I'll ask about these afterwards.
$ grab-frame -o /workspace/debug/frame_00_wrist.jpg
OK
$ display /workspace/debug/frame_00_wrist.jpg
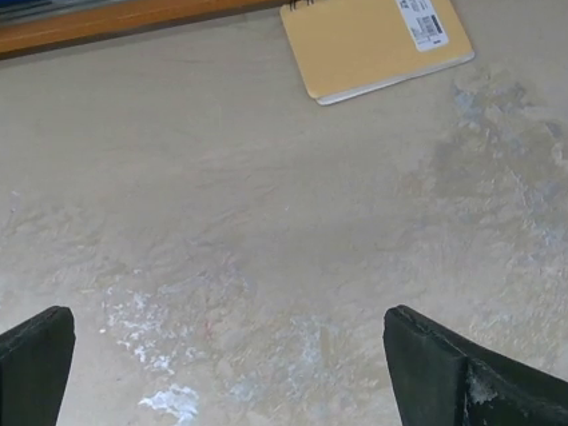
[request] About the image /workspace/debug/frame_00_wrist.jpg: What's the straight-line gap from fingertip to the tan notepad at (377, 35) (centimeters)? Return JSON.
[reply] {"result_cm": 26.5}
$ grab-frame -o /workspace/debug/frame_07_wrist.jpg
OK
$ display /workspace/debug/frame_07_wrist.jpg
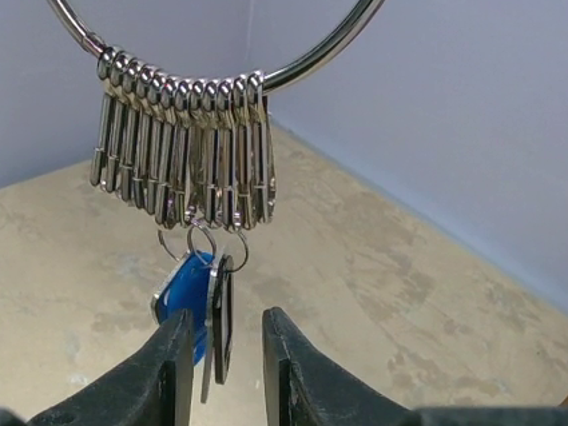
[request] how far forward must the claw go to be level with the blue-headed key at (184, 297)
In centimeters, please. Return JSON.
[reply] {"result_cm": 0.6}
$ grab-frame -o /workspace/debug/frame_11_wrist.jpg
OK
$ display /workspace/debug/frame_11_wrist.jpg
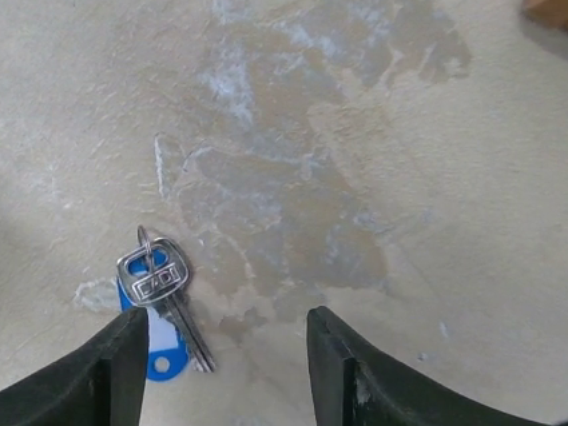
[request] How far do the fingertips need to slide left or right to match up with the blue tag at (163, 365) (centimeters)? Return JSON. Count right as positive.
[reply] {"right_cm": -2.4}
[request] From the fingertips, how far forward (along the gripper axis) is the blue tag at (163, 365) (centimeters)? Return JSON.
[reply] {"result_cm": 1.1}
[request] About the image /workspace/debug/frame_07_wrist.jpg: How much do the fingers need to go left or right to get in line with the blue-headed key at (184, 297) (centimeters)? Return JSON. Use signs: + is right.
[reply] {"right_cm": -1.2}
